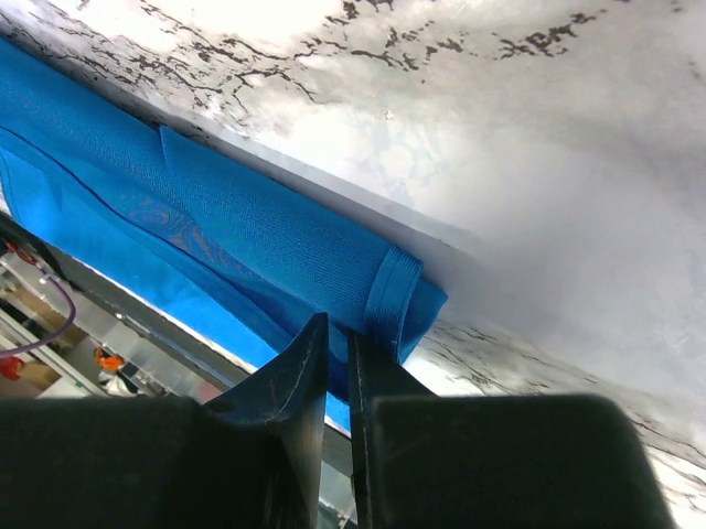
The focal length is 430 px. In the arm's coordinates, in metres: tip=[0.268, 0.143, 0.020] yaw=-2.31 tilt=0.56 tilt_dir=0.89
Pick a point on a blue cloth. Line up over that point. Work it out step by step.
Blue cloth: pixel (168, 215)
Where the gripper would land: (351, 305)
Gap right in the image ≈ -0.071 m
Gap up in the image ≈ 0.020 m
Image right, in the arm's axes = (cos(yaw), sin(yaw)) = (cos(-2.31), sin(-2.31)) = (-0.674, -0.739)
Image up, in the arm's axes = (-sin(yaw), cos(yaw)) = (0.739, -0.674)
Move = gap right × image right + gap up × image up = -0.071 × (-0.674, -0.739) + 0.020 × (0.739, -0.674) = (0.063, 0.039) m
New position = tip + move = (0.268, 0.143) + (0.063, 0.039) = (0.331, 0.182) m
Distance to move = √(0.063² + 0.039²) = 0.074 m
Already lined up (within 0.02 m)? 0.074 ≥ 0.02, so no
